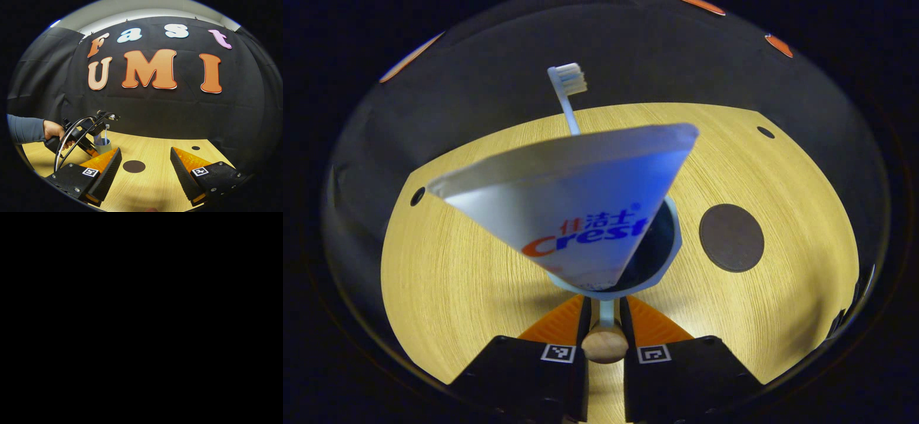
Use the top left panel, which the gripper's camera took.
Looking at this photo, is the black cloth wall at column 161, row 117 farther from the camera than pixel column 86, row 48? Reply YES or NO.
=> NO
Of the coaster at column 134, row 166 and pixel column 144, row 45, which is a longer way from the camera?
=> Pixel column 144, row 45
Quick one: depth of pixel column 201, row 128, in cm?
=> 53 cm
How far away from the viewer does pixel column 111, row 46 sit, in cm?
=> 64 cm
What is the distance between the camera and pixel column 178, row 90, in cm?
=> 54 cm
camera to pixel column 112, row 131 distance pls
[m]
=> 0.74 m
